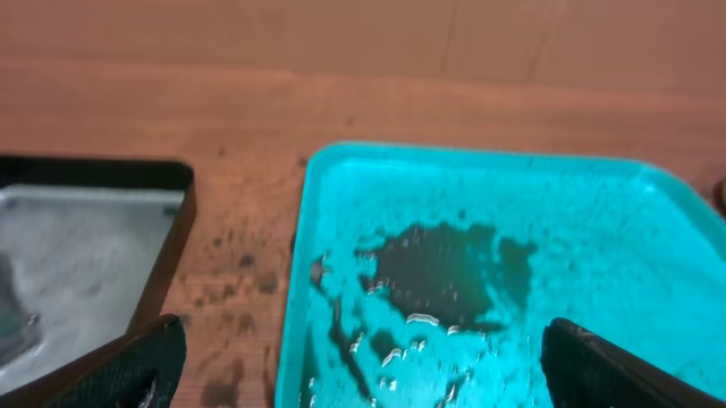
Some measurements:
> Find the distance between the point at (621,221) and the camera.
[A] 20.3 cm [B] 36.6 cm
B
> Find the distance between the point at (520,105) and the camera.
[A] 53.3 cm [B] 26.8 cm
A
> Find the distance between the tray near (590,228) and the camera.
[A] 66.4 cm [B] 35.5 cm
B
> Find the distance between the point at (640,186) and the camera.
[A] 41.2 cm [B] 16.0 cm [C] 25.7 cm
A
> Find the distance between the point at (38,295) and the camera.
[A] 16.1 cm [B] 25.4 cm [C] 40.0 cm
B
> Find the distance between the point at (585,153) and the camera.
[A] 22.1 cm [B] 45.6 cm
B
